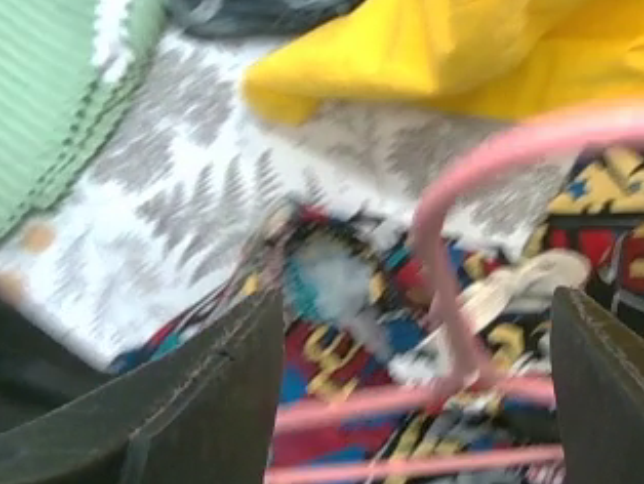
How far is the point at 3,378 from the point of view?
0.675 feet

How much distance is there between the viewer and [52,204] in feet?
1.721

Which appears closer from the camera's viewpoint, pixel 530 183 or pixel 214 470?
pixel 214 470

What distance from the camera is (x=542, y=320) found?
38.2cm

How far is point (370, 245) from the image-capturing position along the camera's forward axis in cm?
44.4

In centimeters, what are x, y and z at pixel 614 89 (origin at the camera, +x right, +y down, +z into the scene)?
(16.3, -8.5, 43.0)

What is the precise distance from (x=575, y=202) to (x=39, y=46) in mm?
362

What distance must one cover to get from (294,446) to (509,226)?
169 millimetres

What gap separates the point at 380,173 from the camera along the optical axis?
478 millimetres

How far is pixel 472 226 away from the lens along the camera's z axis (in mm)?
454

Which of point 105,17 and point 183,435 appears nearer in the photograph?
point 183,435

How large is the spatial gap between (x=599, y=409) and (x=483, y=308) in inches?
11.17

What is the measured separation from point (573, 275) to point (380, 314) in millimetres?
101

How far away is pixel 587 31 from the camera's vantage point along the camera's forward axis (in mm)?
423

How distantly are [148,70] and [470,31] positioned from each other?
310 millimetres

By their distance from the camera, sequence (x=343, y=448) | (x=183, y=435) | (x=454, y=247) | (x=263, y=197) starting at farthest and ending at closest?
(x=263, y=197) → (x=454, y=247) → (x=343, y=448) → (x=183, y=435)

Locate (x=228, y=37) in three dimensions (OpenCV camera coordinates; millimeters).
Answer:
(-59, -133, 529)

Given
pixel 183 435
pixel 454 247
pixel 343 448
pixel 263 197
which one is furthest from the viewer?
pixel 263 197

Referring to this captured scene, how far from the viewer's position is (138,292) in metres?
0.496

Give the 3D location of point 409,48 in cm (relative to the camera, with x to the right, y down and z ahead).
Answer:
(3.7, -8.2, 33.5)

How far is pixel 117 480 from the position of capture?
7.6 cm

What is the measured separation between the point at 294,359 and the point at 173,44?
0.249 m

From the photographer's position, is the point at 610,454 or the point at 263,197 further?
the point at 263,197
